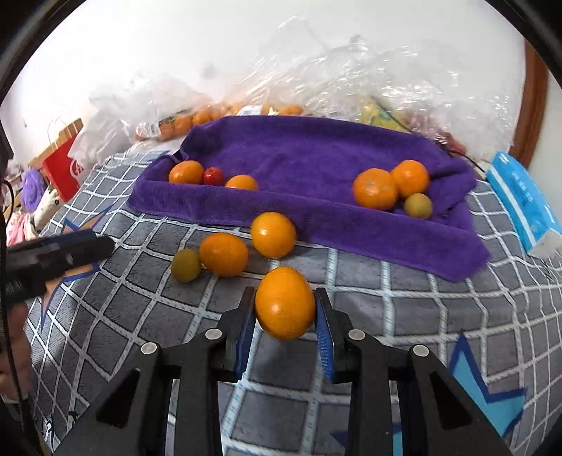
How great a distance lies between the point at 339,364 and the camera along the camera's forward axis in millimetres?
66

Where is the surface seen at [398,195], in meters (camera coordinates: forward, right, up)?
(0.192, 0.113, 0.043)

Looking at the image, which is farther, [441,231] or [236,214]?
[236,214]

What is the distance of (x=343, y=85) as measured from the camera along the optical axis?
0.298 m

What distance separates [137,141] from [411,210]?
57.9 cm

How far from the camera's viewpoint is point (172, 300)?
14.2 centimetres

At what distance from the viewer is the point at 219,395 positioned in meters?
0.096

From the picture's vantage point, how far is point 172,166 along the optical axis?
225 mm

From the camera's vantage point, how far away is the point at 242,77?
1.091 feet

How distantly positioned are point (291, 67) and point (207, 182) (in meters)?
0.288

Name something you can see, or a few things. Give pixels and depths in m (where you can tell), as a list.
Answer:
- red paper bag (65, 158)
- blue tissue pack (523, 203)
- small red fruit (214, 176): 0.218 m
- small green-yellow fruit (185, 265): 0.146 m
- grey checked blanket (404, 323): 0.121 m
- orange (285, 303): 0.097 m

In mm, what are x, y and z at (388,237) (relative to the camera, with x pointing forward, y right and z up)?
(147, 76, 1)

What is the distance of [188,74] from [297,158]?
40.8cm

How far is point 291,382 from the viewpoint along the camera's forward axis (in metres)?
0.104

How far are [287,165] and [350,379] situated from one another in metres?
0.232

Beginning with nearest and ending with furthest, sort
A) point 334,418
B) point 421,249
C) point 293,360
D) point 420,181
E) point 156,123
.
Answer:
point 334,418, point 293,360, point 421,249, point 420,181, point 156,123

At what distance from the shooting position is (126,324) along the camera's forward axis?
0.401 ft

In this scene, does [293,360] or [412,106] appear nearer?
[293,360]
